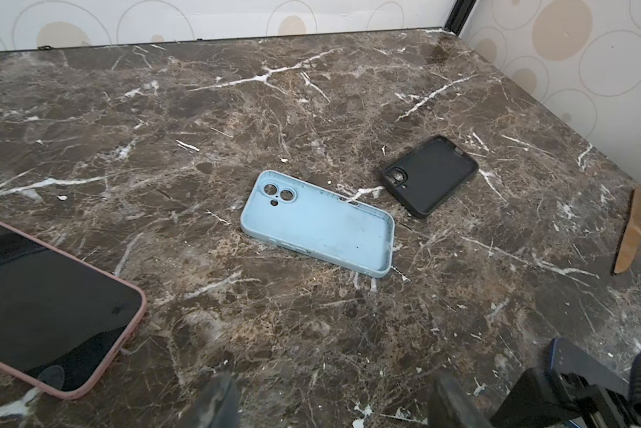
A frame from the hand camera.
the light blue phone case at (x=317, y=224) forward distance from tips along the tool axis: 24.0 centimetres
jaw tips to the black phone case at (x=430, y=174) forward along the gripper's pointing direction: 34.2 centimetres
the pink-cased phone distance along gripper axis: 12.2 centimetres
side offset from the jaws to the light blue phone case at (x=317, y=224): 1.0 centimetres to the left
